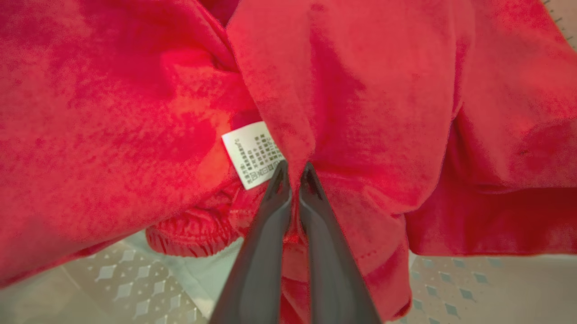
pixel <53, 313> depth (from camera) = 86 millimetres.
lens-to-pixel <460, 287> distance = 120 millimetres.
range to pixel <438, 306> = 121 millimetres.
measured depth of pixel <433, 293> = 128 millimetres.
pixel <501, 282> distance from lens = 108 millimetres.
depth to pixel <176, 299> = 136 millimetres.
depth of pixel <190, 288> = 149 millimetres.
